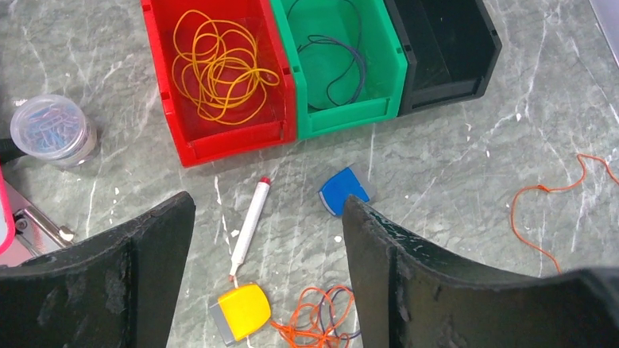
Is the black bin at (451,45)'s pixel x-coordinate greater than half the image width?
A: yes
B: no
A

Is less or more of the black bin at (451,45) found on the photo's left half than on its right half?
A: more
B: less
B

